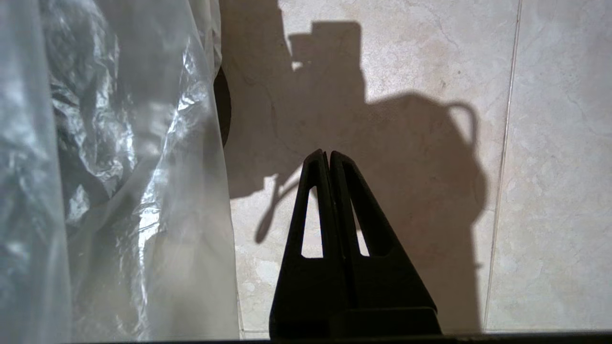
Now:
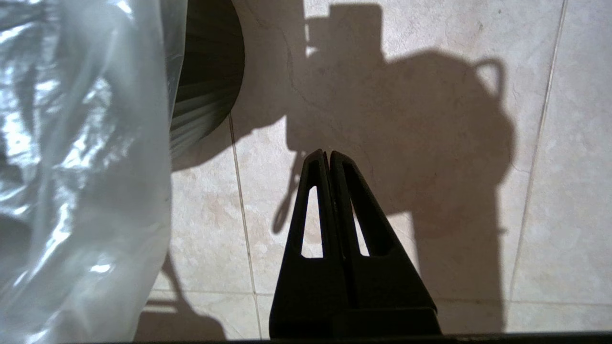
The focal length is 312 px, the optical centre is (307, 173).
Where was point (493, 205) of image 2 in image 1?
[464, 241]
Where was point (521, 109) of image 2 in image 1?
[483, 155]
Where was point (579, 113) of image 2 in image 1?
[533, 159]
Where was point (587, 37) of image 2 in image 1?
[533, 94]
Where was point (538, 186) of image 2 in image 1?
[502, 223]
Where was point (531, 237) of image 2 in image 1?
[500, 269]
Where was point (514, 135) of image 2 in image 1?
[480, 178]
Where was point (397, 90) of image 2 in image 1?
[372, 139]
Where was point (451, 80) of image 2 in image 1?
[420, 131]
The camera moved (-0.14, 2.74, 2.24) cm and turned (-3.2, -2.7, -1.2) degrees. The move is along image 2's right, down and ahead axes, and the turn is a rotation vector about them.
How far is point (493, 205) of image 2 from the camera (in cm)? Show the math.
Match in image 1: (464, 241)
Lens distortion: small
With the camera's turn undone = (464, 241) rotated by (3.2, 2.7, 1.2) degrees = (480, 228)
Shift in y = 228 − 205 = 23 px
Pixels from centre = 228 − 173 = 55 px
Depth = (focal length × move down − pixels from centre × move ahead) ÷ shift = (312 × 2.74 − 55 × 2.24) ÷ 23 = (854.88 − 123.2) ÷ 23 = 731.68 ÷ 23 = 31.8 cm
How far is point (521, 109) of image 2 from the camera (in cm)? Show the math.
Match in image 1: (483, 155)
Lens distortion: small
With the camera's turn undone = (483, 155) rotated by (3.2, 2.7, 1.2) degrees = (504, 141)
Shift in y = 141 − 109 = 32 px
Pixels from centre = 141 − 173 = -32 px
Depth = (focal length × move down − pixels from centre × move ahead) ÷ shift = (312 × 2.74 − (-32) × 2.24) ÷ 32 = (854.88 − (-71.68)) ÷ 32 = 926.56 ÷ 32 = 29.0 cm
